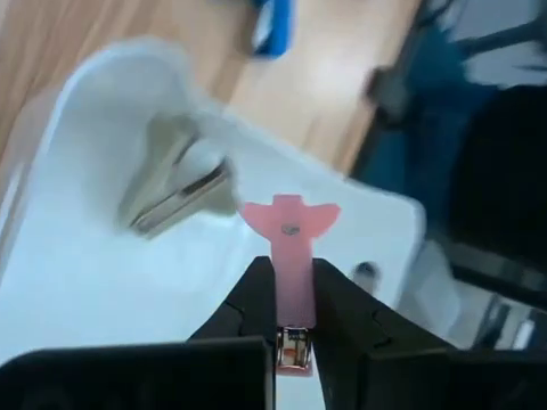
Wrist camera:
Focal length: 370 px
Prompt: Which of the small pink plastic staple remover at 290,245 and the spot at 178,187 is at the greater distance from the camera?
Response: The spot at 178,187

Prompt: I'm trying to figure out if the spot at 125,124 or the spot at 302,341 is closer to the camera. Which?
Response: The spot at 302,341

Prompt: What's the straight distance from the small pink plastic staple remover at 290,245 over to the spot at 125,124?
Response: ~10.4 centimeters

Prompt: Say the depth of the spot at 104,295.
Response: ~17.8 centimeters

